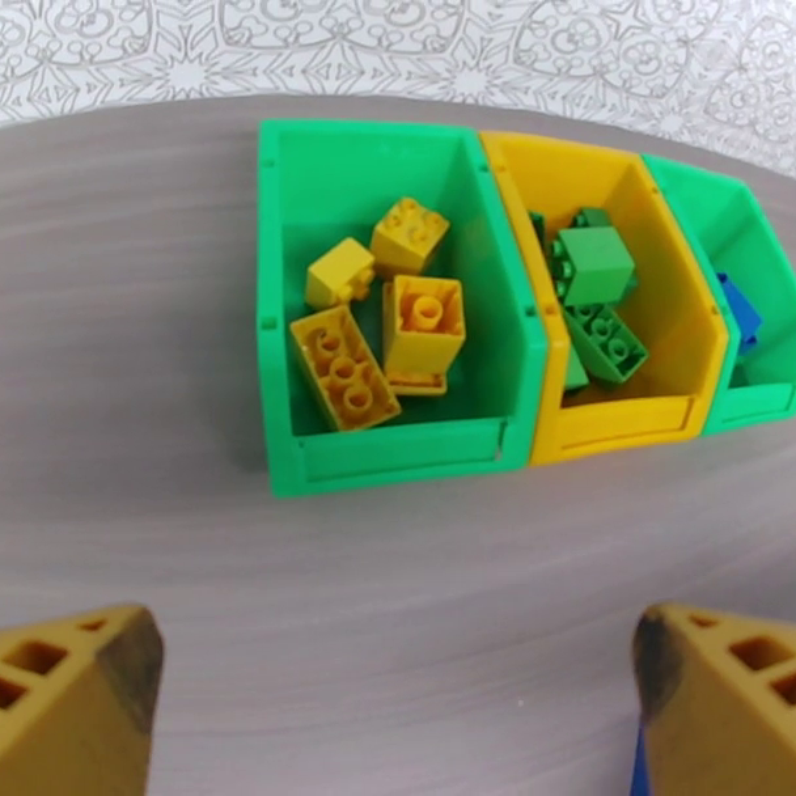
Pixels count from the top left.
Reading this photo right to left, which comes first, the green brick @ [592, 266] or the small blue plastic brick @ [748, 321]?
The small blue plastic brick.
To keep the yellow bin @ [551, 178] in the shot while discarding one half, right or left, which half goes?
Left.
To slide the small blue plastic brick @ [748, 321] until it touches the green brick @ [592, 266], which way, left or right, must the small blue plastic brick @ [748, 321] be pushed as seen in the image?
Left.
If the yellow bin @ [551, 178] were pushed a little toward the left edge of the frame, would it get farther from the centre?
No.
